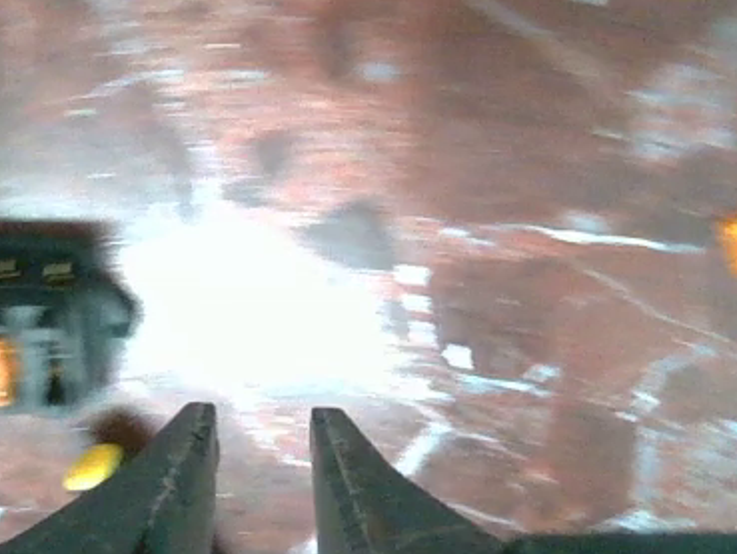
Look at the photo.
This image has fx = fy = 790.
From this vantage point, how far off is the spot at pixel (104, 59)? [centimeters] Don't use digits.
Twenty centimetres.
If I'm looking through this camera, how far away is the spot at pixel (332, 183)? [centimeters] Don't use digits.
Twenty-two centimetres.
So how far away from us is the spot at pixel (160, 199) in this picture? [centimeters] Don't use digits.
Twenty-one centimetres.
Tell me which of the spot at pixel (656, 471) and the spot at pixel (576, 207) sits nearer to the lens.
The spot at pixel (576, 207).
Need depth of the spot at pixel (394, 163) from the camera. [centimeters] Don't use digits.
Twenty-two centimetres.
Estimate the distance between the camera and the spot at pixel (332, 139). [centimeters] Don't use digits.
Twenty-one centimetres.
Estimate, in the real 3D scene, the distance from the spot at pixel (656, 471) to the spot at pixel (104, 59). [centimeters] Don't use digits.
Twenty-one centimetres.
